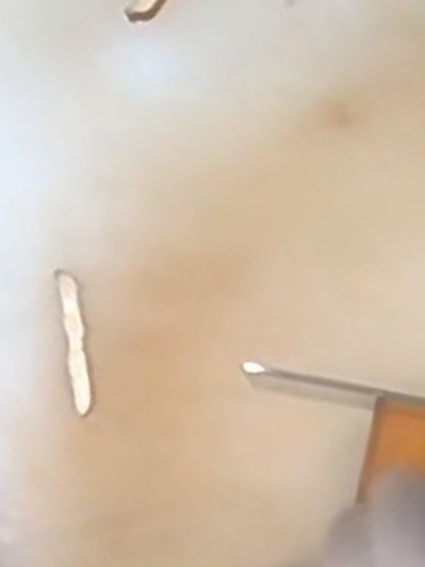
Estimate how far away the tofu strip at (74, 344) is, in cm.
44.6
